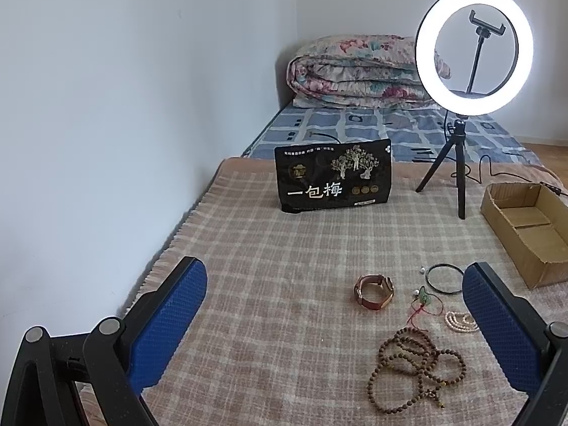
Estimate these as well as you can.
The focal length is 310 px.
Question: Imagine arms parked at each side of the frame. Which arm, right or left, would need to stretch less to reach the wristwatch?
Answer: right

Question: Hooking the wristwatch and towing it leftward across the picture would take it which way, away from the centre or toward the centre?
Answer: toward the centre

